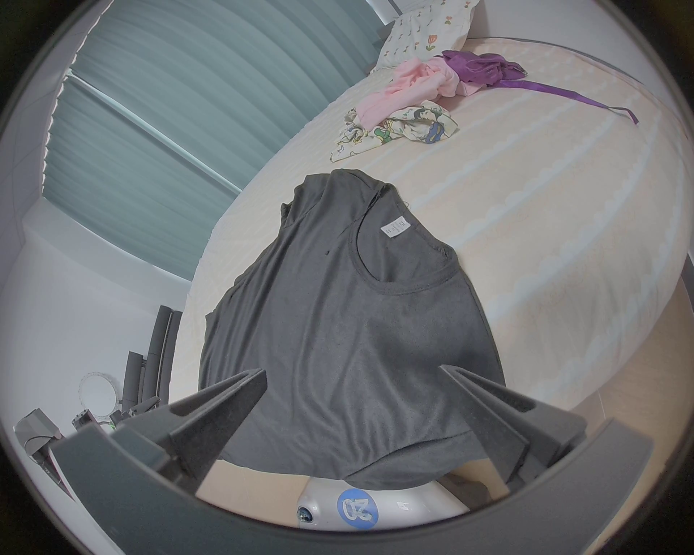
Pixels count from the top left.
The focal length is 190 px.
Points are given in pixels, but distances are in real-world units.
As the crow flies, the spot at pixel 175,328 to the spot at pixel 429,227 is 263.2 cm.
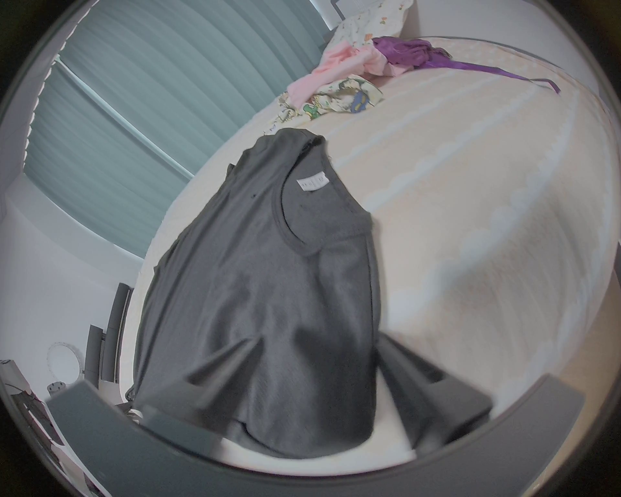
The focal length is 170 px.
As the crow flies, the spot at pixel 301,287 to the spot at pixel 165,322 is 30.5 cm.
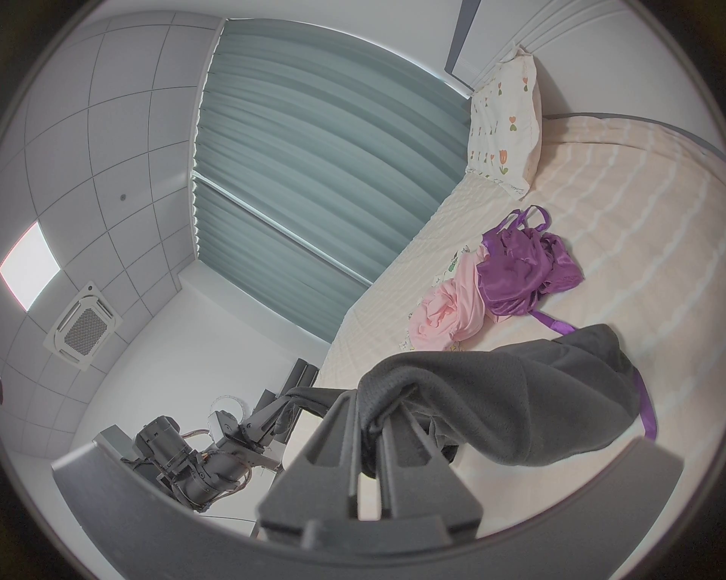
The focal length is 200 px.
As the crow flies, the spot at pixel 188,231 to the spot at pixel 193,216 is 28.2 cm.
